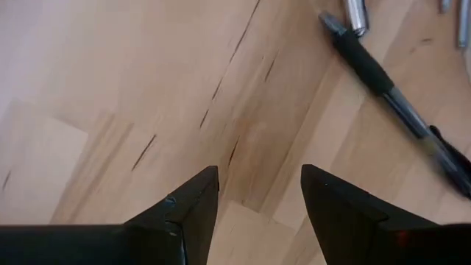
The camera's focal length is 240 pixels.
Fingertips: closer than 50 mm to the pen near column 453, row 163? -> No.
